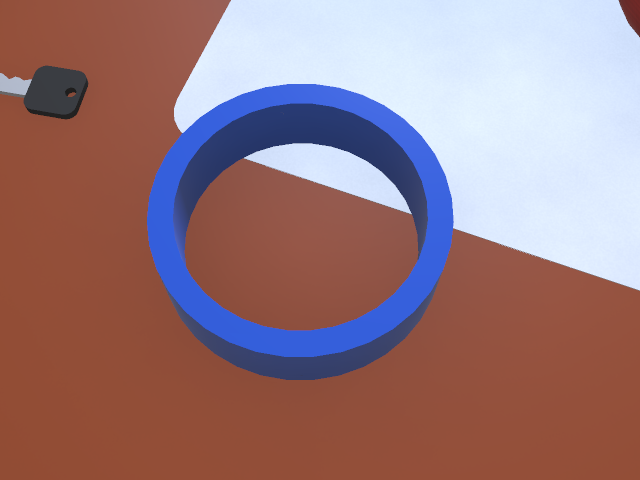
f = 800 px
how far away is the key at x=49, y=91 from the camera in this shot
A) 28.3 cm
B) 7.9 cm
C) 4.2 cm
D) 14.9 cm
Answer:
A
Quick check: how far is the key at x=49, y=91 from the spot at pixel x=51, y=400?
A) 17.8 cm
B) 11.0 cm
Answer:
B
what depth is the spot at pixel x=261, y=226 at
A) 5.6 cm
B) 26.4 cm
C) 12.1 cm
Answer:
B
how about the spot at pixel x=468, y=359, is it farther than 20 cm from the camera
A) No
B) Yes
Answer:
B
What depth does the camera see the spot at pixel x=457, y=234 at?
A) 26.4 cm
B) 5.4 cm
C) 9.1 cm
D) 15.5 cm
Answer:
A
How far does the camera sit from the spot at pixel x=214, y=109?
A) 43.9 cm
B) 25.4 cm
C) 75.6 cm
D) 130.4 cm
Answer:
B
